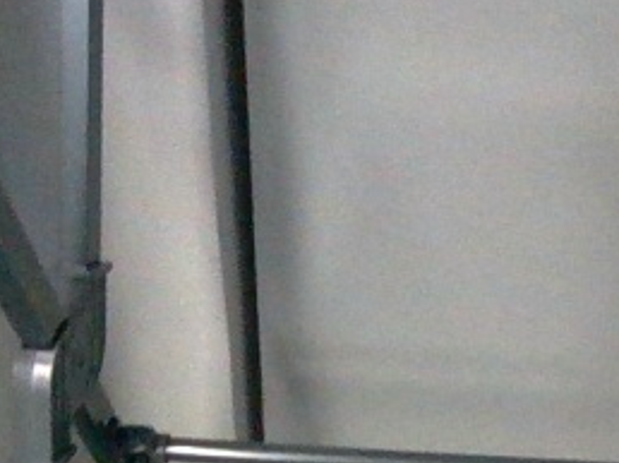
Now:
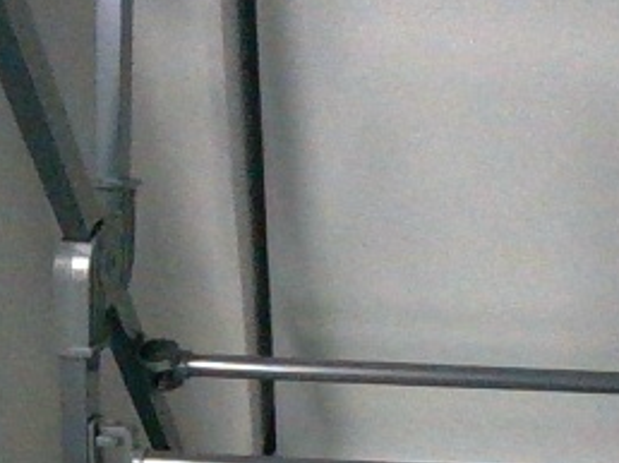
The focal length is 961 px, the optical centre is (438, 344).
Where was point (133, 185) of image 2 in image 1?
[103, 272]
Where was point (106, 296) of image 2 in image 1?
[72, 402]
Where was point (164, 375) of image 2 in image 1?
[139, 457]
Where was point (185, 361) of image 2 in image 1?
[163, 445]
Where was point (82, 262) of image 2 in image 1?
[44, 370]
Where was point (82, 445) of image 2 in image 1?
out of view
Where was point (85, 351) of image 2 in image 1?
out of view
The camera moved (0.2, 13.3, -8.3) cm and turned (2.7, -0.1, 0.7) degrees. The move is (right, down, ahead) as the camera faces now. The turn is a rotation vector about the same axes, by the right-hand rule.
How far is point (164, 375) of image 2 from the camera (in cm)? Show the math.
Match in image 1: (139, 457)
Lens distortion: small
Without the rotation = (139, 457) rotated by (-2.7, 0.1, -0.7) degrees = (141, 507)
Disparity in y = 507 - 375 = 132 px
Pixels from centre = 507 - 344 = 163 px
Depth = (focal length * move down - pixels from centre * move ahead) / disparity = (961 * 13.3 - 163 * (-8.3)) / 132 = (12781.3 - (-1352.9)) / 132 = 14134.2 / 132 = 107.1 cm
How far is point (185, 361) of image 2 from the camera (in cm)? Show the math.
Match in image 1: (163, 445)
Lens distortion: small
Without the rotation = (163, 445) rotated by (-2.7, 0.1, -0.7) degrees = (165, 494)
Disparity in y = 494 - 361 = 133 px
Pixels from centre = 494 - 344 = 150 px
Depth = (focal length * move down - pixels from centre * move ahead) / disparity = (961 * 13.3 - 150 * (-8.3)) / 133 = (12781.3 - (-1245)) / 133 = 14026.3 / 133 = 105.5 cm
